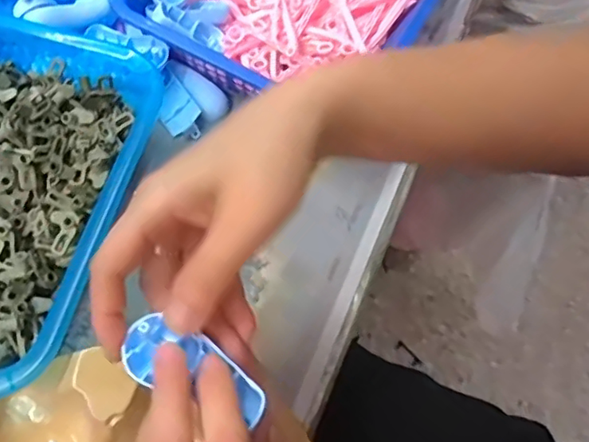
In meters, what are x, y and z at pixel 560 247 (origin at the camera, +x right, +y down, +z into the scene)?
(0.567, 0.054, 1.363)

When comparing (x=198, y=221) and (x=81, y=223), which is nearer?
(x=198, y=221)

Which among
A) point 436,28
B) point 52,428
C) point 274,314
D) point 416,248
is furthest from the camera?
point 416,248

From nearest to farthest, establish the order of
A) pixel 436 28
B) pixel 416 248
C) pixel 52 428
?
pixel 52 428 < pixel 436 28 < pixel 416 248

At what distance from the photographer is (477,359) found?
1.124 meters

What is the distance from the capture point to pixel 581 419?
1124 mm

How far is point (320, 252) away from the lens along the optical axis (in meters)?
0.419

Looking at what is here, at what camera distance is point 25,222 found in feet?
1.171

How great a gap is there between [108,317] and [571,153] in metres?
0.258

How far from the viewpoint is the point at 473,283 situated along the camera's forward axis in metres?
1.225

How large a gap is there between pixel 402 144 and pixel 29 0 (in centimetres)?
29.3

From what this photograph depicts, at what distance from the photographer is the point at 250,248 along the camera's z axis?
9.40 inches

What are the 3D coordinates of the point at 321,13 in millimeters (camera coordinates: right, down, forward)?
(20, -174, 473)

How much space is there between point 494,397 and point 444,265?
0.849 ft

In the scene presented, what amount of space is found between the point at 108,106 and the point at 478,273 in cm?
99.8

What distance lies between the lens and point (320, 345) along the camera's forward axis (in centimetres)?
39.2

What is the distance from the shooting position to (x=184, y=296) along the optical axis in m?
0.243

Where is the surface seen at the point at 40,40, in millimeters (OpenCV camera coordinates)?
(-193, -137, 393)

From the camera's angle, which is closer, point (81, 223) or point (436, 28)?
point (81, 223)

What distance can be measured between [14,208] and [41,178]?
2.7 centimetres

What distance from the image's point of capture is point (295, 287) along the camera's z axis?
0.406 m

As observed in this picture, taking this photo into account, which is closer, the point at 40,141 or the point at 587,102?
the point at 587,102

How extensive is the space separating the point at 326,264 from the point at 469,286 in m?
0.869
